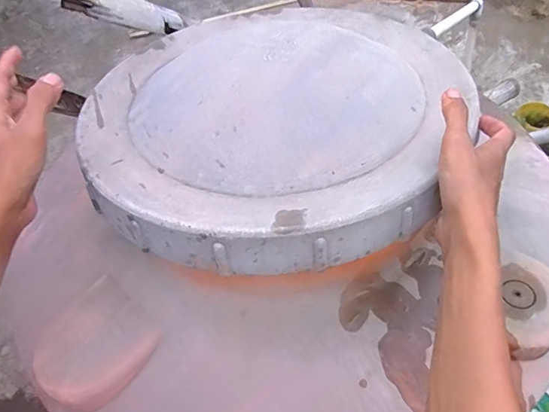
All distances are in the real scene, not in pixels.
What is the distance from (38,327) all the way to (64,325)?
29 millimetres

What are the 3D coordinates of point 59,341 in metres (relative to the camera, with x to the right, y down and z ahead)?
(-0.230, 0.146, 0.472)

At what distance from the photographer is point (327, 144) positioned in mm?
405

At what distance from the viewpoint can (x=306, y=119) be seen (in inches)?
16.20

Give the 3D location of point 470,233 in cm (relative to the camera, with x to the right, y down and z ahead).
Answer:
(14.8, 2.0, 31.5)

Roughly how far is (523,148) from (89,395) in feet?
2.060

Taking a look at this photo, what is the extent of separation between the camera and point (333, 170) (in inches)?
15.67

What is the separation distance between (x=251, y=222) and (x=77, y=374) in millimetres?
251

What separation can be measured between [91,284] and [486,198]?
1.427 ft

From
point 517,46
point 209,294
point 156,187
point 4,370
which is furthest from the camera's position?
point 517,46

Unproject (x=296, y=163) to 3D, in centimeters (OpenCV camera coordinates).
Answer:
(2.1, -3.9, 39.8)

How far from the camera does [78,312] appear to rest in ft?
1.621

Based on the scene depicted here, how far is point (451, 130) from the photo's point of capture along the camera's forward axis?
1.160 ft

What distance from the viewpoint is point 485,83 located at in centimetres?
208.1

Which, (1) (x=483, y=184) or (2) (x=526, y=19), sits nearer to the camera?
(1) (x=483, y=184)

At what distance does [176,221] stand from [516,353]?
359 mm

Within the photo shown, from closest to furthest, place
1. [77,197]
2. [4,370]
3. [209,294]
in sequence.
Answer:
[209,294] < [77,197] < [4,370]

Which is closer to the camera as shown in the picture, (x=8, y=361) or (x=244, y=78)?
(x=244, y=78)

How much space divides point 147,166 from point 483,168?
314mm

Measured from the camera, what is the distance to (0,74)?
0.415 metres

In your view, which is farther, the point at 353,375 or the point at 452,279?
the point at 353,375

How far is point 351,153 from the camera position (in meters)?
0.406

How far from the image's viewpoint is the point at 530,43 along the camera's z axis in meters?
2.221
